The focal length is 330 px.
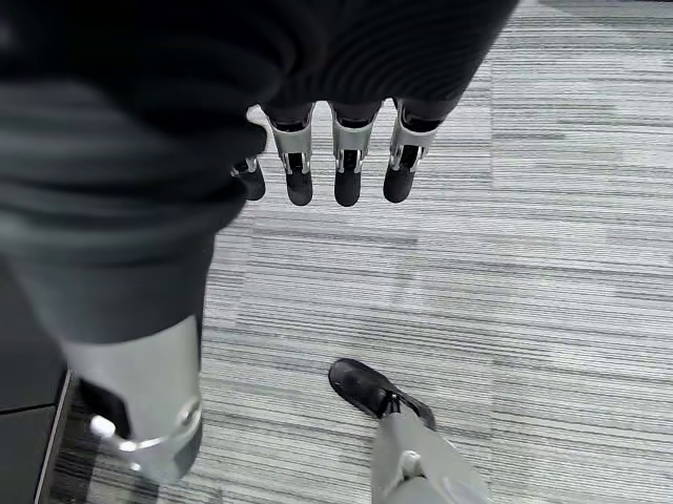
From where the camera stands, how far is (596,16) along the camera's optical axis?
67.3cm

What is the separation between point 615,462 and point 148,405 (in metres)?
0.67

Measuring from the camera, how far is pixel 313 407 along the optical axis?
574 millimetres

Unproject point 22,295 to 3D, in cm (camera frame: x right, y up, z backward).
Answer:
(-29.7, -2.7, -33.3)

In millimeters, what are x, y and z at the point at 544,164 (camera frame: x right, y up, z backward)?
(409, 190, -612)

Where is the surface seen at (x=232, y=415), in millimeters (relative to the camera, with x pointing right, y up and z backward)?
(-155, -262, -595)

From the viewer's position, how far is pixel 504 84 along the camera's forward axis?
2.187ft

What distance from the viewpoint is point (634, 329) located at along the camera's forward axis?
1.705ft

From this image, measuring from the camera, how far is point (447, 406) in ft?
1.75

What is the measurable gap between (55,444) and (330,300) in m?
0.42

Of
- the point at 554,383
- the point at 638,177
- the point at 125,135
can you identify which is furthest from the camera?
the point at 638,177

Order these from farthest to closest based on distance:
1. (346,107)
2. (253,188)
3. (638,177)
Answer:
(638,177) > (253,188) > (346,107)

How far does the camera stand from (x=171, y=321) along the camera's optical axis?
0.217ft

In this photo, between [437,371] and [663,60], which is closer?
[437,371]

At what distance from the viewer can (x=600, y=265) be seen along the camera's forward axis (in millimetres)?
553

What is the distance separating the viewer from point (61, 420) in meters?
0.39

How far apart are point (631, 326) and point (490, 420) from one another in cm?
26.7

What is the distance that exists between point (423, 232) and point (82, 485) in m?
0.78

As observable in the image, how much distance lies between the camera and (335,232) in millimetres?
644

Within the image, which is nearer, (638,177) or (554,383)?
(554,383)

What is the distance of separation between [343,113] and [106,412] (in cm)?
12.0

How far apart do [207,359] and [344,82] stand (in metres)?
0.63
